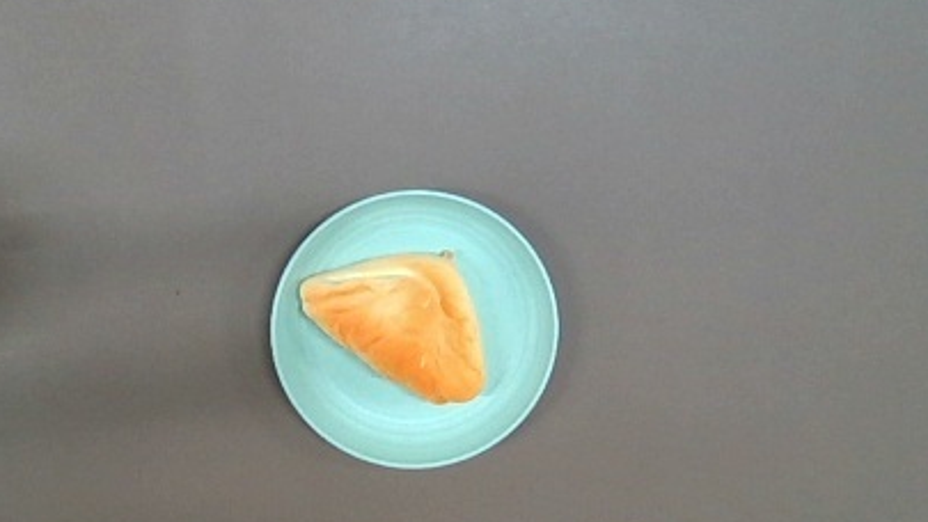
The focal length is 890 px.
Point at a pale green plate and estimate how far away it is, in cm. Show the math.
Pixel: (372, 417)
Edge pixels: (271, 329), (557, 329)
Size in the image = 557 - 271 = 286 px
Actual size ≈ 20.1 cm
Distance from the camera = focal length · actual size / size in the image = 890 · 20.1 / 286 = 62.5 cm
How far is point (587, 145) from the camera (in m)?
0.621
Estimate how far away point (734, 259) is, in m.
0.636
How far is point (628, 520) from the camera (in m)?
0.663
